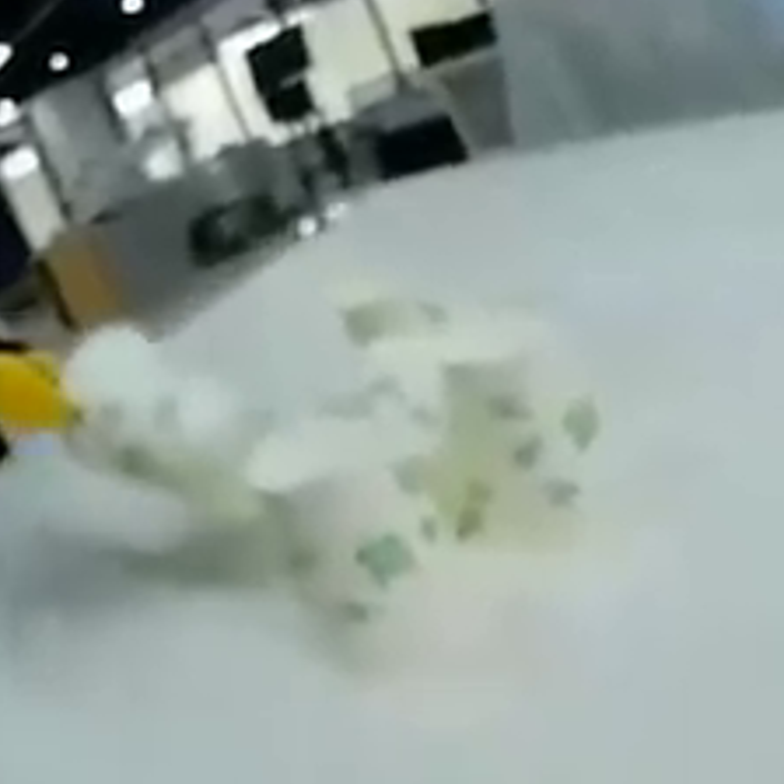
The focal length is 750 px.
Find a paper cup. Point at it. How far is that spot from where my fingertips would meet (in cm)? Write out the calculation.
Where the fingertips would meet: at (439, 743), depth ≈ 12.8 cm
Paper cup: at (344, 488), depth ≈ 23.8 cm
Ahead = object depth - fingertip depth = 23.8 - 12.8 = 11.0 cm
Right of the fingertips ≈ -2.2 cm
Down from the fingertips ≈ -4.0 cm
Distance = sqrt(ahead^2 + right^2 + down^2) = sqrt(11.0^2 + (-2.2)^2 + (-4.0)^2) = 11.9 cm
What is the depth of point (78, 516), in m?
0.493
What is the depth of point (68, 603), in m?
0.391
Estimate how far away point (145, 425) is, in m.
0.304
